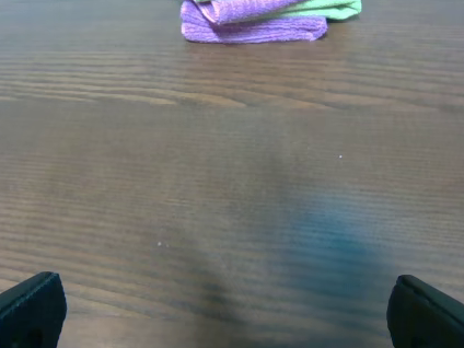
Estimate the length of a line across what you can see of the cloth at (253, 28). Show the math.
Physical span: about 14.3 cm
Endpoints: (182, 20), (321, 36)
Span in the image = sqrt((321 - 182)^2 + (36 - 20)^2) = 140 px
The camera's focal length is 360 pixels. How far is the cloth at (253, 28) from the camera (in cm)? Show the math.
Depth = focal length * physical span / span in the image = 360 * 14.3 / 140 = 36.8 cm
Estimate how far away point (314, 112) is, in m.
0.300
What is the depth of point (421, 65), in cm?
32.7
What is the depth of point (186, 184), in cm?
26.2
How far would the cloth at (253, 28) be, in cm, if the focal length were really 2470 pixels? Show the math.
Depth = focal length * physical span / span in the image = 2470 * 14.3 / 140 = 252.3 cm
